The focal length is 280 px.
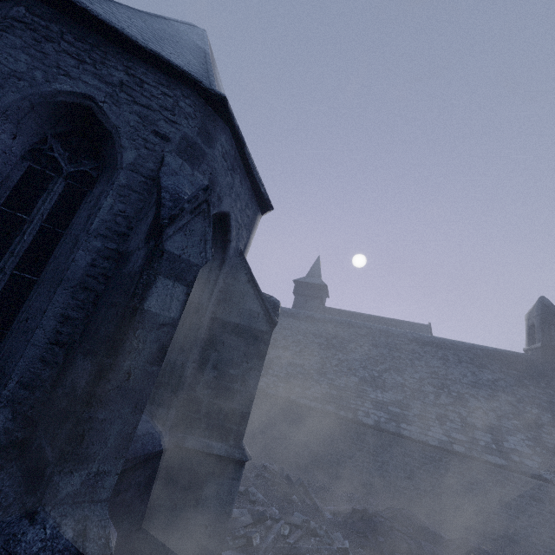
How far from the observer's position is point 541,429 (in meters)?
12.7

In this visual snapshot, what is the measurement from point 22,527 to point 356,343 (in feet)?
60.1

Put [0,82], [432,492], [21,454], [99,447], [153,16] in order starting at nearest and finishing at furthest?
1. [99,447]
2. [21,454]
3. [0,82]
4. [153,16]
5. [432,492]

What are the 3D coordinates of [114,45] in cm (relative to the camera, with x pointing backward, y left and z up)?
(-377, 221, 315)

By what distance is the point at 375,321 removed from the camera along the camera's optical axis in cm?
3247

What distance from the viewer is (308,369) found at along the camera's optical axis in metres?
16.0

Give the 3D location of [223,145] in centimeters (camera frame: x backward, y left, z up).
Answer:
(-458, 89, 218)

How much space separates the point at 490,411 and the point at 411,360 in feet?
14.2

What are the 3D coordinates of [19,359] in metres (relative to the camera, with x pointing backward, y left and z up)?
(-2.76, 2.56, -0.81)

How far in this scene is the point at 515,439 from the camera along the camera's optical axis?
1220 cm

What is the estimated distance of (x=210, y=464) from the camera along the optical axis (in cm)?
491

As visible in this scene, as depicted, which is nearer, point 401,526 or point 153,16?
point 153,16

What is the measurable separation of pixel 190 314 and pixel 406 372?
14876 millimetres

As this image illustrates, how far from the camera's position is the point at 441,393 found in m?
14.6

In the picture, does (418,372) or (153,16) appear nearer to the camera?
(153,16)

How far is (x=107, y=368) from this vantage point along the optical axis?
7.64 ft

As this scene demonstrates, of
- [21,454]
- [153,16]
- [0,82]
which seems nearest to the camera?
[21,454]

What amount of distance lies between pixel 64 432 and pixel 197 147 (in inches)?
148

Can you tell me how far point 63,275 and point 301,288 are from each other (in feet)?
106

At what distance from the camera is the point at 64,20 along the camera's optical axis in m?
3.55

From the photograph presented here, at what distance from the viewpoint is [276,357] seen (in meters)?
16.9

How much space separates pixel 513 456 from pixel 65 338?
16207mm

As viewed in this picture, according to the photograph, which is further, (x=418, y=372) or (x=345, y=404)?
(x=418, y=372)
